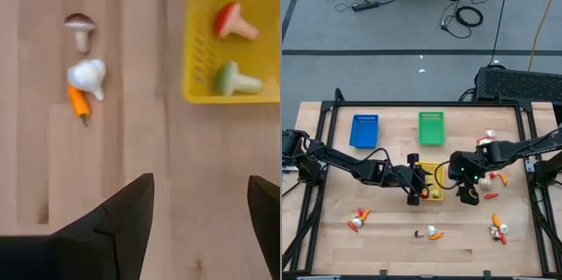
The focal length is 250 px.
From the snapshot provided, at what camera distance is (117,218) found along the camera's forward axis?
68mm

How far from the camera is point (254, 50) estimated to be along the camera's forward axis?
0.654 feet

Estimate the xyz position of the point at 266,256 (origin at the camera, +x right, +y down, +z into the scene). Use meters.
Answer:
(0.045, 0.041, 0.083)

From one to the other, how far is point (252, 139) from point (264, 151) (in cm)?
1.3

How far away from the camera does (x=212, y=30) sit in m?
0.20

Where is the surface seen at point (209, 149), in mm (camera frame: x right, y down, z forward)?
(61, 9, 216)

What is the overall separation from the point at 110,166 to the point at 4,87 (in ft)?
0.56

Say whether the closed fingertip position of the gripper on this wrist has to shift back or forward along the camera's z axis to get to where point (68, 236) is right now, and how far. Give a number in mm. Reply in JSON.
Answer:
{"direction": "back", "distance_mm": 47}

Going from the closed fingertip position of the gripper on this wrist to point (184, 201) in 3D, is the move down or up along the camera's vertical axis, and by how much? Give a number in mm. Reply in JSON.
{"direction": "down", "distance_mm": 35}

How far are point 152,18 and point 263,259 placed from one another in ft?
0.78

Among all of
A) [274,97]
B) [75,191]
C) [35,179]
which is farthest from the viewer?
[35,179]

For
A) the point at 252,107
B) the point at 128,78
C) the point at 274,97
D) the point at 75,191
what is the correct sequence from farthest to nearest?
the point at 75,191 → the point at 128,78 → the point at 252,107 → the point at 274,97

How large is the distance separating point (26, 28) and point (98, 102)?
135 millimetres

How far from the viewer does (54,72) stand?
0.30 metres

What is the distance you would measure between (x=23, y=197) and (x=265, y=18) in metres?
0.31

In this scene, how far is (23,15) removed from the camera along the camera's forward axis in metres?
0.32

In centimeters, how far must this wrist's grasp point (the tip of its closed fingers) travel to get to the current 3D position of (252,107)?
12.5

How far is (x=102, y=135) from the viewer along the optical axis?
265 mm

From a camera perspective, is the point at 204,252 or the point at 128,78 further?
the point at 128,78

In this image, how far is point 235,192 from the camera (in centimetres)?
20.4

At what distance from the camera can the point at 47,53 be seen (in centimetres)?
30.1

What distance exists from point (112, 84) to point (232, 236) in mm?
183

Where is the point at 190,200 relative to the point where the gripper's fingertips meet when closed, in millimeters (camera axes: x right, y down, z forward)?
(18, 34, 115)

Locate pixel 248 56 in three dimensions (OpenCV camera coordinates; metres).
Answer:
(0.091, -0.070, 0.201)

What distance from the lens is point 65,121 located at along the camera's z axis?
28.7 centimetres

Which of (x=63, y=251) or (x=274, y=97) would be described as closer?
(x=63, y=251)

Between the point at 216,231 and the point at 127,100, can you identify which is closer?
the point at 216,231
